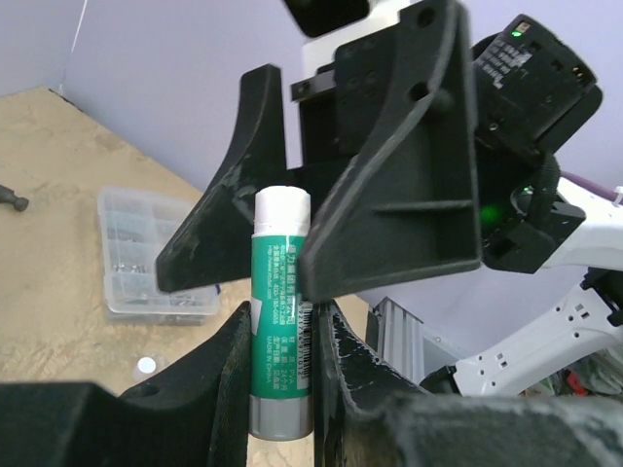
The spot at (323, 131) has a depth from the camera of 208 mm.
The camera is separated from the spot at (441, 65) by 140 mm.
The segment joining the spot at (441, 65) and the spot at (345, 343) has a length of 99 mm.
